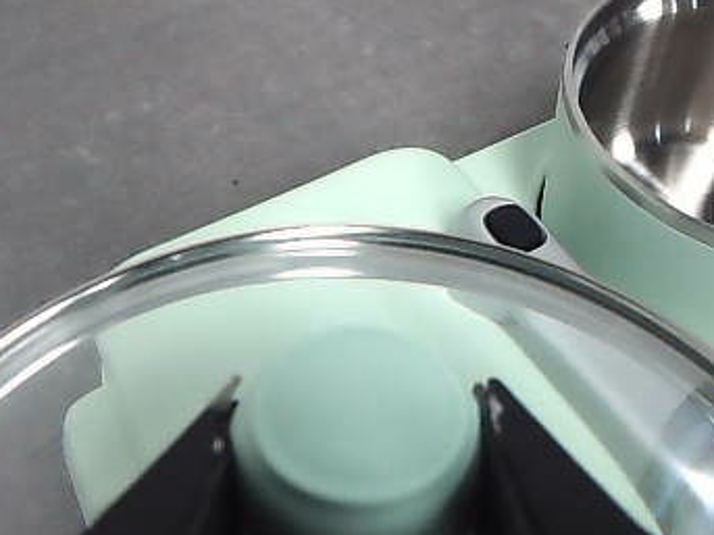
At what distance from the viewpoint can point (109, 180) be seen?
0.510 meters

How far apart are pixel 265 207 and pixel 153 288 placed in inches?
8.29

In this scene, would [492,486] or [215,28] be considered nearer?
[492,486]

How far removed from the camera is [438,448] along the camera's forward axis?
10.7 centimetres

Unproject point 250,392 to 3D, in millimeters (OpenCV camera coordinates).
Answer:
(-12, 14, 106)

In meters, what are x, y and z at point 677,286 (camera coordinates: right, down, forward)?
(0.112, 0.006, 0.332)

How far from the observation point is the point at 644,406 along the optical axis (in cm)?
17.7

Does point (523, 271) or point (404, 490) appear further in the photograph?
point (523, 271)

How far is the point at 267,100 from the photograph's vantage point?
0.544m

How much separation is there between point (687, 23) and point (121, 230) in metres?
0.291

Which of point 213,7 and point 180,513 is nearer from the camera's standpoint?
point 180,513

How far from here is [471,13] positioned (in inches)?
23.25

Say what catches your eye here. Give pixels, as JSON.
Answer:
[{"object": "glass disc", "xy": [13, 465]}]

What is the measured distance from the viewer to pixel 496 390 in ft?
0.387

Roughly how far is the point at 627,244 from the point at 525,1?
308mm

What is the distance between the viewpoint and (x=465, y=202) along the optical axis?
386 millimetres

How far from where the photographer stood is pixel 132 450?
0.552ft

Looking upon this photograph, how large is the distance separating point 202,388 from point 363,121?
0.376m
